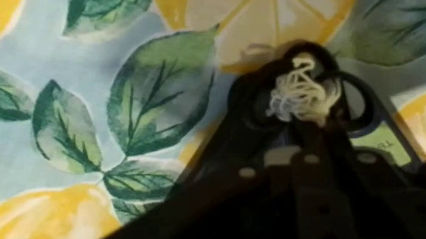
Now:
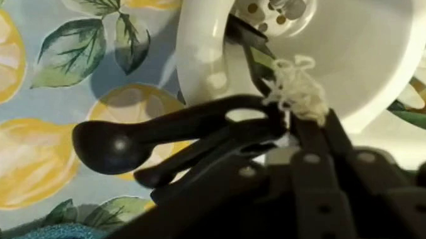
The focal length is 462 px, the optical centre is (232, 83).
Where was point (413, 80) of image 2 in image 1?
out of view
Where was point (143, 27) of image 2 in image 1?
out of view
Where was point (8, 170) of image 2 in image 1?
hidden
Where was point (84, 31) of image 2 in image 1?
out of view
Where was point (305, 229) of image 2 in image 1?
on the gripper
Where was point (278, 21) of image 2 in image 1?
out of view
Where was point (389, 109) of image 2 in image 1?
out of view
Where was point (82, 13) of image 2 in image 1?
out of view
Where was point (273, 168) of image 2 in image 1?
on the gripper
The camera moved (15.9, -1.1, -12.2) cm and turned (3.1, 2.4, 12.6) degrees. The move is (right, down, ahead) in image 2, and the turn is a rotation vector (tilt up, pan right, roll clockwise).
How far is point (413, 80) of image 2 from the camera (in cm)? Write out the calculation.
In image 1: out of view, so can't triangulate
Estimated depth: about 34.2 cm
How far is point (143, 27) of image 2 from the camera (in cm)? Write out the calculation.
In image 1: out of view, so can't triangulate
Estimated depth: about 30.0 cm
